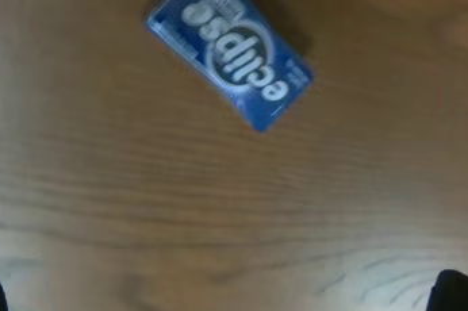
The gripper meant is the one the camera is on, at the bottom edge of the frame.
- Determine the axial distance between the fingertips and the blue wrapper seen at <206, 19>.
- Approx. 11.7 centimetres
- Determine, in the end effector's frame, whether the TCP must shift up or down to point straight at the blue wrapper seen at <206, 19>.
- Up
